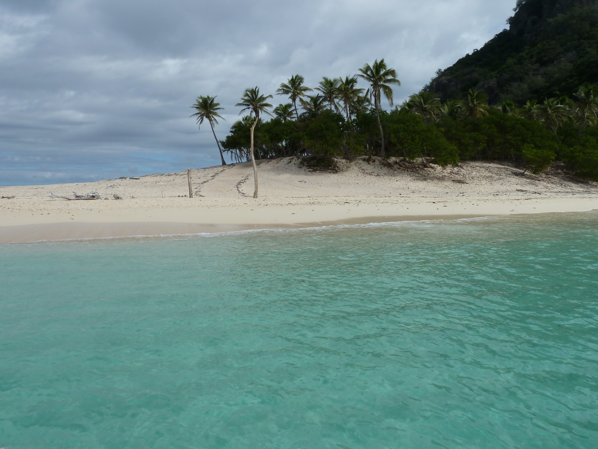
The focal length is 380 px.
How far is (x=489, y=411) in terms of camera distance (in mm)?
3414

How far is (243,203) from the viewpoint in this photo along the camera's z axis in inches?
904

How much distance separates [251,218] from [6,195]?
31.3 metres

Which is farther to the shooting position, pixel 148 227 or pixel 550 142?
pixel 550 142

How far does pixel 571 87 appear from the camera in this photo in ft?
237

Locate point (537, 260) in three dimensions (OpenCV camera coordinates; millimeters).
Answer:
(5642, 848, 8864)

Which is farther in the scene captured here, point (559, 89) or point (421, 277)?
point (559, 89)

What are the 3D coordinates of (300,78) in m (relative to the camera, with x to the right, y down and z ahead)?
(0.18, -20.73, 53.43)

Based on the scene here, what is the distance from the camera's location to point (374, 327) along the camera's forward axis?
522 centimetres

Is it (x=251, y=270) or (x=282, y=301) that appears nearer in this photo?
(x=282, y=301)

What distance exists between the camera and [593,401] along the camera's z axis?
11.5 ft

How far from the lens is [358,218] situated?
17.8m

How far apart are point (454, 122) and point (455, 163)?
8392mm

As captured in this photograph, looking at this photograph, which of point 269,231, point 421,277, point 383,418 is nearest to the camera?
point 383,418

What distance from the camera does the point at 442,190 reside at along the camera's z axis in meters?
34.3

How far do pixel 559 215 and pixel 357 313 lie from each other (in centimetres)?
1713

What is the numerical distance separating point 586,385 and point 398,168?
131 ft

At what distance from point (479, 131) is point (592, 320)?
145 ft

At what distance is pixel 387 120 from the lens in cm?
4445

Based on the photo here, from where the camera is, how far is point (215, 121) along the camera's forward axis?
190ft

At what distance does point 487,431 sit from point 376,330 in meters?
2.03

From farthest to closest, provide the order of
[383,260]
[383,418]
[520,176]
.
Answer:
[520,176]
[383,260]
[383,418]

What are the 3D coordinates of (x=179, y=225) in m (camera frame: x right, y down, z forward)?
(-4.83, 0.05, 15.25)
